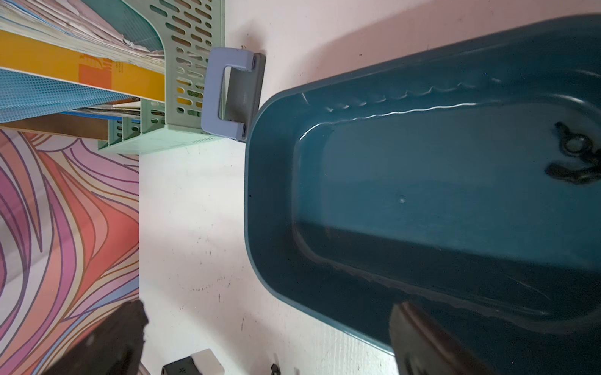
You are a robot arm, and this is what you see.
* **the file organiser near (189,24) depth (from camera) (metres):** 0.32
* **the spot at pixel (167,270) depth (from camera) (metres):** 0.49
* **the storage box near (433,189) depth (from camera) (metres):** 0.21
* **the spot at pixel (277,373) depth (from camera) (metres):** 0.31
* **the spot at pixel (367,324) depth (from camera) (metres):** 0.19
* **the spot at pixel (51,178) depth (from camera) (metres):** 0.49
